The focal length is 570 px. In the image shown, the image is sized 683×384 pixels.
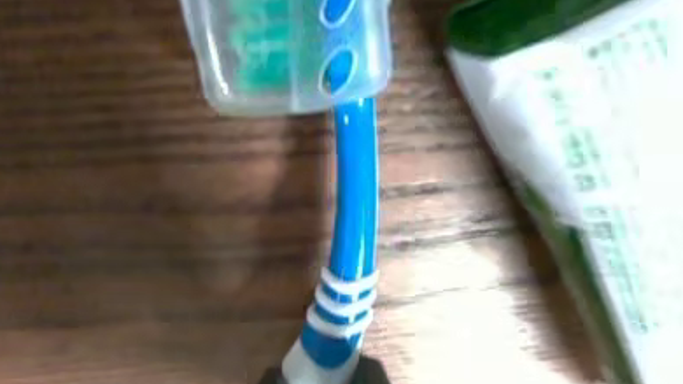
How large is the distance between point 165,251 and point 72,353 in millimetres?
26

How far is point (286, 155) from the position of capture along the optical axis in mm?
88

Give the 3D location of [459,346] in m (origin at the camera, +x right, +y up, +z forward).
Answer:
(0.022, -0.028, 0.107)

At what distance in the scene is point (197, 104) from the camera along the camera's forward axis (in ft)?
0.271

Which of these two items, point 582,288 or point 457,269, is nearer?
point 582,288

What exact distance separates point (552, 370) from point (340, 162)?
6.4 centimetres

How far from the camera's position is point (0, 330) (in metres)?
0.090

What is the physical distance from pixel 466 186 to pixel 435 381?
1.55 inches

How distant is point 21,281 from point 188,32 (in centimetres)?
4.9

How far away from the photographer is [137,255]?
0.294 ft

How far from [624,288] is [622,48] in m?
0.028

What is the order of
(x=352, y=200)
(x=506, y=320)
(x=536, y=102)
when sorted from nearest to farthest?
(x=536, y=102), (x=352, y=200), (x=506, y=320)

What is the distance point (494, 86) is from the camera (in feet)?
0.206

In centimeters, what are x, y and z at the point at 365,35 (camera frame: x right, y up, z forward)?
(0.3, 2.0, 7.2)

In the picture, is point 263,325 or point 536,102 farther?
point 263,325

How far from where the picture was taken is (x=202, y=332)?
97mm

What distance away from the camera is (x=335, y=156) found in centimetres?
8.9

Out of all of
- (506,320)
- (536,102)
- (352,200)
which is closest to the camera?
(536,102)

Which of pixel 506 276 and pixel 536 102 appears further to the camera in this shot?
pixel 506 276

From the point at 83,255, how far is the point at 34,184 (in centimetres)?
1.4

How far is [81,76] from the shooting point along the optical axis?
0.078 m

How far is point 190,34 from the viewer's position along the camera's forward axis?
3.06 inches

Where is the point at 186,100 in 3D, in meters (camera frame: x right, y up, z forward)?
(-0.023, 0.013, 0.082)
